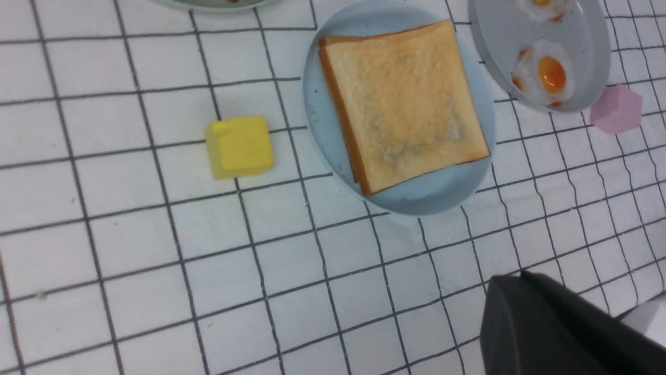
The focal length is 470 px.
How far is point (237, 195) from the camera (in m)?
0.33
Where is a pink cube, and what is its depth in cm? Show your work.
Pixel: (616, 109)
Edge pixels: (599, 99), (640, 124)
Size in the image = √((640 − 599)² + (124 − 99)²) = 48 px
Real size ≈ 4.8 cm
Distance from the camera = focal length × real size ÷ size in the image = 470 × 4.8 ÷ 48 = 47.0 cm
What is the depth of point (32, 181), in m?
0.28
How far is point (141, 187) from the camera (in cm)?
30.3
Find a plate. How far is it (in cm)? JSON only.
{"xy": [426, 196], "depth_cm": 39.8}
